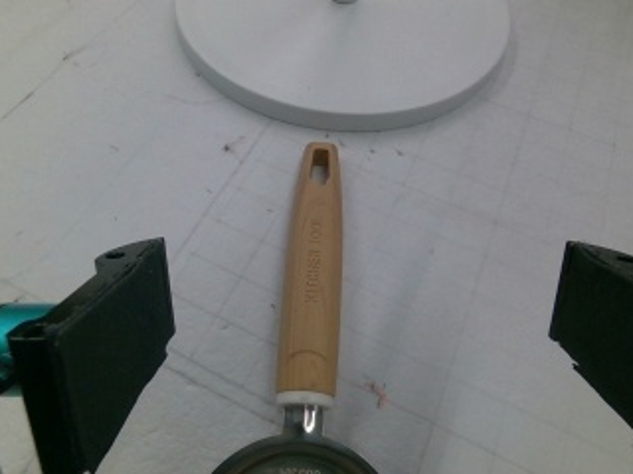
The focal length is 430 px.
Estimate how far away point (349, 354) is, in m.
0.171
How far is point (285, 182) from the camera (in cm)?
21.1
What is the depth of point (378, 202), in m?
0.208
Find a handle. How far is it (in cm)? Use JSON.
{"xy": [311, 309], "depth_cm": 16.0}
